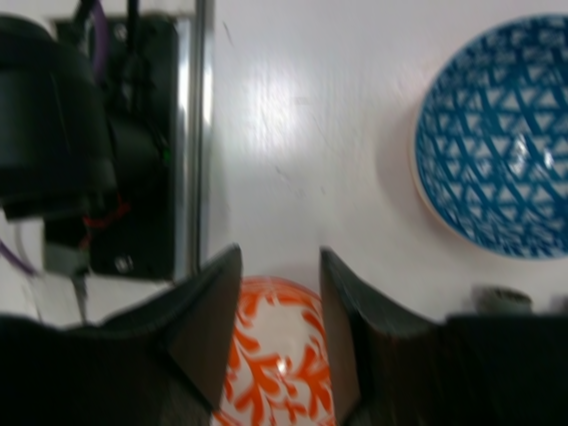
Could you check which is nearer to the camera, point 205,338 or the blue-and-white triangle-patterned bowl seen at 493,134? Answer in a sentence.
Point 205,338 is in front.

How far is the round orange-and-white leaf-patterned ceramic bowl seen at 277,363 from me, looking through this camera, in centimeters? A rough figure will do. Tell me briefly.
Looks like 26 cm.

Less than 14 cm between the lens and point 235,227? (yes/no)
No

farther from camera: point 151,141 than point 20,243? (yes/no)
No

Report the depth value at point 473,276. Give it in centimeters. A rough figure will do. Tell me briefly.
Approximately 25 cm.

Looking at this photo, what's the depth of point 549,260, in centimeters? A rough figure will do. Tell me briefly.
Close to 24 cm.

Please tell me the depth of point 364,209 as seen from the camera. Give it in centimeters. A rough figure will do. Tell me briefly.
Around 26 cm.

